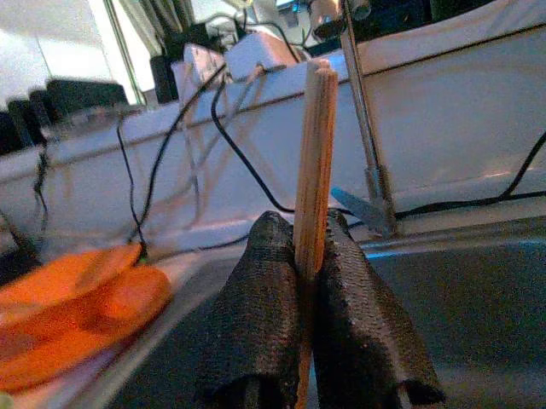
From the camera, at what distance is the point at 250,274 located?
0.220 feet

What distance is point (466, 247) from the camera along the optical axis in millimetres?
361

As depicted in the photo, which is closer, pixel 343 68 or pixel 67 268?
pixel 343 68

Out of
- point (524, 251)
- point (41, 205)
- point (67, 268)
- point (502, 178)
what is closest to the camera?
point (524, 251)

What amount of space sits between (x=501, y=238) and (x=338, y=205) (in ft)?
0.596

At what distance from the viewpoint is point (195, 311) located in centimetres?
39.3

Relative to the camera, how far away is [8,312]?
1.230ft

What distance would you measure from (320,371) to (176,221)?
1.709 ft

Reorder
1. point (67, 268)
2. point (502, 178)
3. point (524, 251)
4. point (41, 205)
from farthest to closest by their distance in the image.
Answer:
point (41, 205) → point (67, 268) → point (502, 178) → point (524, 251)

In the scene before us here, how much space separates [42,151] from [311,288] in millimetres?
640

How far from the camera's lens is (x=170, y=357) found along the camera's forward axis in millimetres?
345

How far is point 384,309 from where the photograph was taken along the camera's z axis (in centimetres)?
6.0

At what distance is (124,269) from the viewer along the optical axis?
15.78 inches

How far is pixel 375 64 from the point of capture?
1.291 feet

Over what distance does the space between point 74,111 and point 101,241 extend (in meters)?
0.240

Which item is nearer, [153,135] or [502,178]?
[502,178]

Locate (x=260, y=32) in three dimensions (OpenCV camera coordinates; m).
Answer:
(-0.015, -0.200, 0.405)

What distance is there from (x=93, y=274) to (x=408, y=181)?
44.8 centimetres

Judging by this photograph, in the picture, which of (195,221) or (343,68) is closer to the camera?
(343,68)

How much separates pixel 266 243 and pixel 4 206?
786 millimetres

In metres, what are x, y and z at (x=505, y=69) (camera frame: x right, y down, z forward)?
(0.255, -0.145, 0.374)

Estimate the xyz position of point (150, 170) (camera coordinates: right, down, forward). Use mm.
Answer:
(-189, -46, 526)

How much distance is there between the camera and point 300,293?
72 mm
